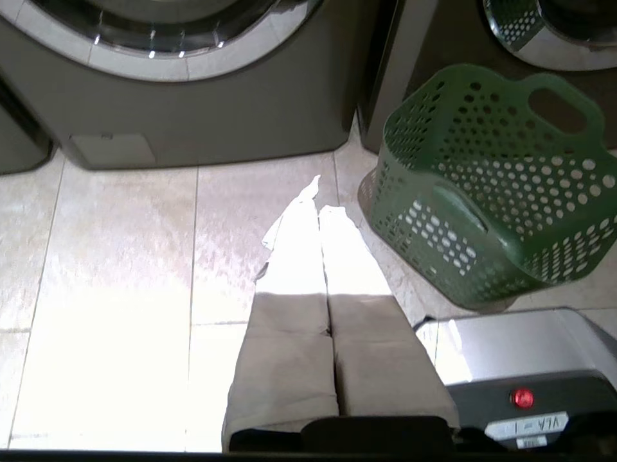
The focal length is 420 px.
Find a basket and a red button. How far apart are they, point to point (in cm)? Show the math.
Basket: pixel (500, 187), depth: about 87.7 cm
Red button: pixel (522, 398), depth: about 56.1 cm
Offset across the image: about 35.2 cm
Depth offset = 87.7 - 56.1 = 31.6 cm
Distance = sqrt(offset across the image^2 + depth offset^2) = sqrt(35.2^2 + 31.6^2) = 47.3 cm
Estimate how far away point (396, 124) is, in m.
0.755
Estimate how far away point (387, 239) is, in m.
0.908
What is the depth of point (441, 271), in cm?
80.8
